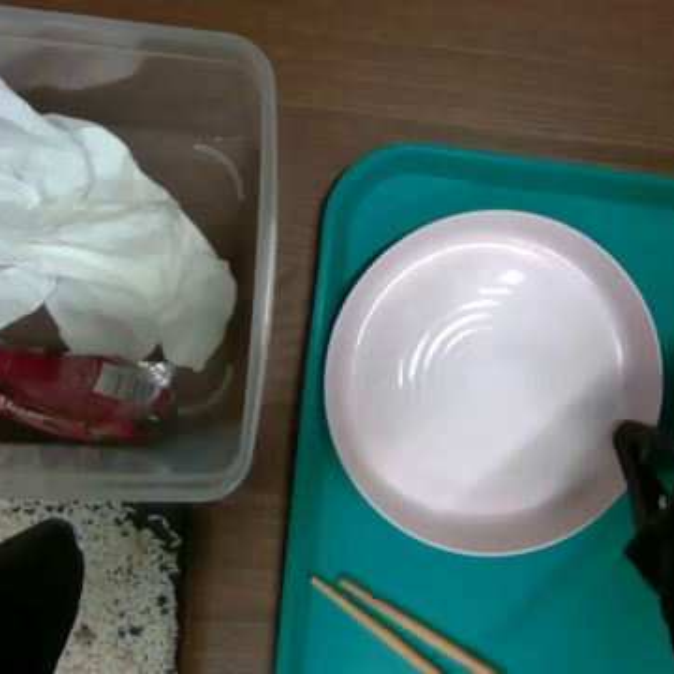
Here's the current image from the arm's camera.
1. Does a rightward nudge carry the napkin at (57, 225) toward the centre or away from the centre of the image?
Toward the centre.
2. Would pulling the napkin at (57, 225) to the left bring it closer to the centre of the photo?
No.
